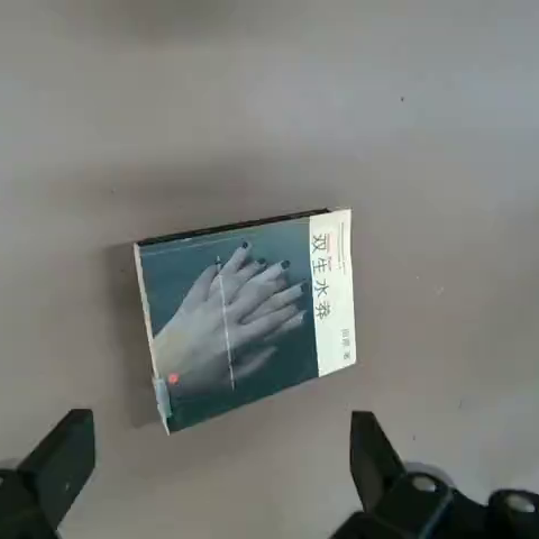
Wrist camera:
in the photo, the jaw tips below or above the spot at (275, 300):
Below.
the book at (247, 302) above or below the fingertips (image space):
Above.
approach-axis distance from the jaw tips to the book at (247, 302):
23 cm.
